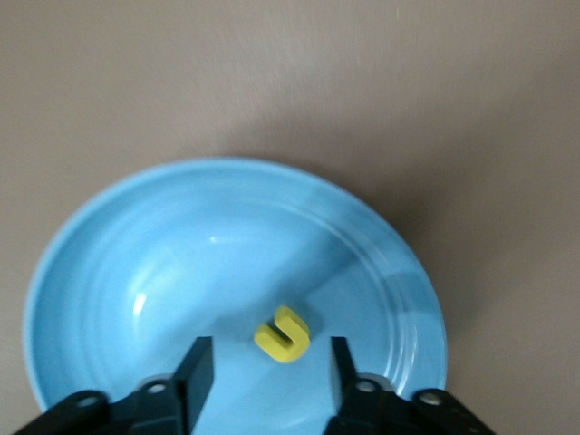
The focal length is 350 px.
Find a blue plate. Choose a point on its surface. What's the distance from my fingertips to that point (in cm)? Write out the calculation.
Where the fingertips would meet: pixel (270, 354), depth: about 16.4 cm
Blue plate: pixel (164, 263), depth: about 17.1 cm
Ahead = object depth - fingertip depth = 17.1 - 16.4 = 0.7 cm
Right of the fingertips: about -5.2 cm
Down from the fingertips: about -4.2 cm
Straight-line distance = sqrt(ahead^2 + right^2 + down^2) = sqrt(0.7^2 + (-5.2)^2 + (-4.2)^2) = 6.7 cm
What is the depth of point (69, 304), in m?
0.17
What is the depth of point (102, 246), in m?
0.17
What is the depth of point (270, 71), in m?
0.15
